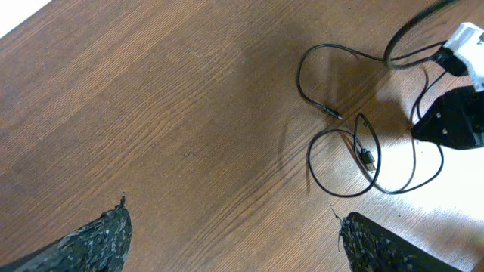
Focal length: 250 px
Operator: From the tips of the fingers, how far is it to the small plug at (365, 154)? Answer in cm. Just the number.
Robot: 31.2
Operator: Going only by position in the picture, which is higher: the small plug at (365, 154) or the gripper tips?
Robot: the small plug at (365, 154)
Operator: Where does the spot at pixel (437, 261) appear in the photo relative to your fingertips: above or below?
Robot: below
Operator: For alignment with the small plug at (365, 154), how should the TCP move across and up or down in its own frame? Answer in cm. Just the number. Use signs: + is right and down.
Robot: [17.7, 10.6]
